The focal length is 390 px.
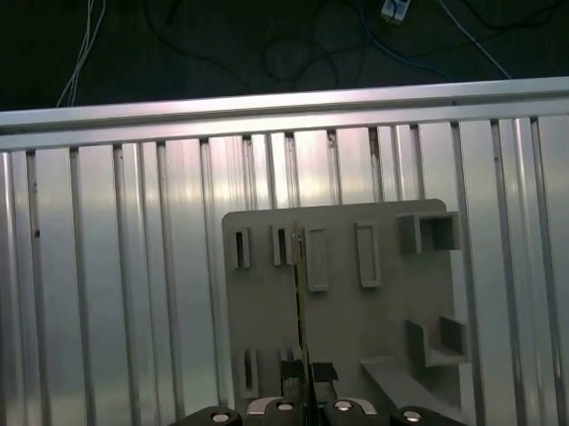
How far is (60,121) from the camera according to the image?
356 millimetres

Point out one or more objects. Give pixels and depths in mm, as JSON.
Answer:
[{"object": "grey plastic fixture plate", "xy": [381, 316], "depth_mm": 352}, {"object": "ribbed aluminium bench", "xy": [115, 312], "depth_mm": 349}]

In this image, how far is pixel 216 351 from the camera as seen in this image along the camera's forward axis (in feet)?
1.157

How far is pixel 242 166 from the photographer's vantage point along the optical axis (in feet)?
1.202

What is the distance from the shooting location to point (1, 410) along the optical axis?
1.112ft

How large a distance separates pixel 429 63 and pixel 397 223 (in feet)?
3.457

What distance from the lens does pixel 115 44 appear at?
1188 millimetres

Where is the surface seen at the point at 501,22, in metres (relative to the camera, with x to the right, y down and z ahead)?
(0.688, -0.607, 1.263)

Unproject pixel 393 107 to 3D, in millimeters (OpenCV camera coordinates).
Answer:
(104, -101, 380)

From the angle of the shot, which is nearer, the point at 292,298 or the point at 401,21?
the point at 292,298

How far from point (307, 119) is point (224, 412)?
30.4cm

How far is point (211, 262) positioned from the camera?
35.8 cm

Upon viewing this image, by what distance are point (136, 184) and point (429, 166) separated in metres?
0.275

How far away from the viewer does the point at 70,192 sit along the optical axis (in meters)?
0.357

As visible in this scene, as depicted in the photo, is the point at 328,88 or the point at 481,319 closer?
the point at 481,319

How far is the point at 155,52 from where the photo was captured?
118.8cm

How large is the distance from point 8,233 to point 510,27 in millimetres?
1465

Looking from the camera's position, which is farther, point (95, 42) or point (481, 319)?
point (95, 42)
